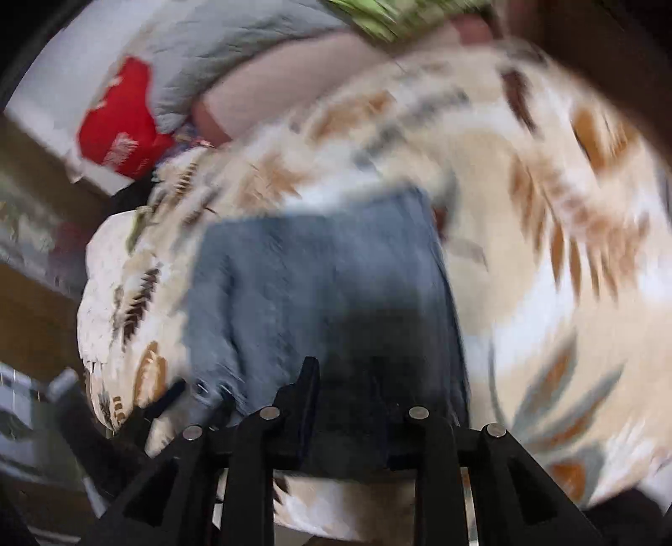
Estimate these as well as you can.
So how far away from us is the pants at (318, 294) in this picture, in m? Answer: Close to 0.162 m.
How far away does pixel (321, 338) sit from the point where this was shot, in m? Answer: 0.152 m from the camera.
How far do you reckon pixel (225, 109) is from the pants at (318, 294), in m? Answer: That's roughly 0.630 m.
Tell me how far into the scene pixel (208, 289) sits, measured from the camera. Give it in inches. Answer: 7.9 in.
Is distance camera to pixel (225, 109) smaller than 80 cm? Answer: Yes
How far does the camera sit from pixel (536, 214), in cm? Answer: 14.7 cm or so.
